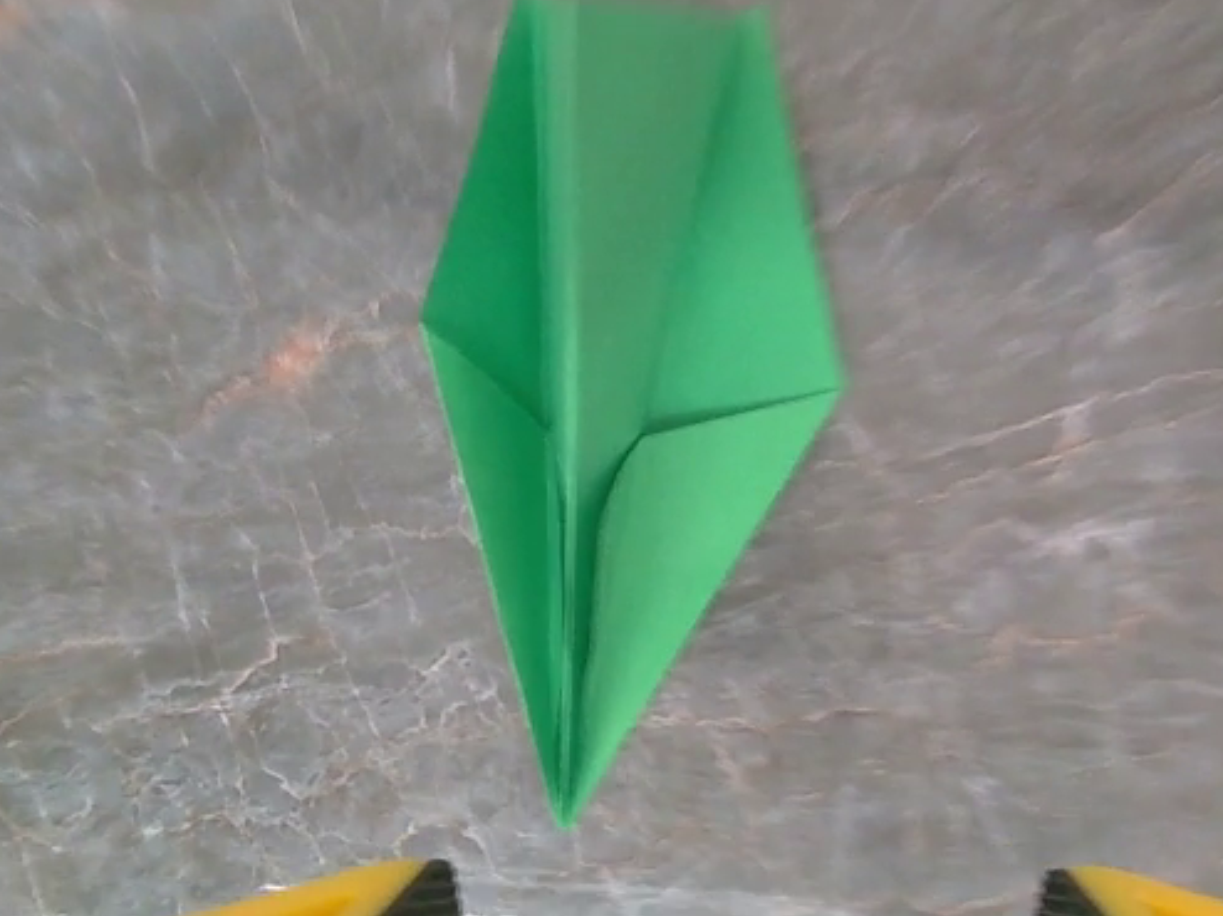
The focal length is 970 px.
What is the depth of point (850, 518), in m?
0.24
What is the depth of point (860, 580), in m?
0.24
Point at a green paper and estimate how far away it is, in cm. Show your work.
Location: (627, 328)
Opposite edges: (452, 429), (834, 345)
Size in pixels = sqrt((834 - 452)^2 + (429 - 345)^2) = 391 px
True size ≈ 9.5 cm
Depth = focal length * true size / size in pixels = 970 * 9.5 / 391 = 23.6 cm
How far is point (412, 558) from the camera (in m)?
0.25
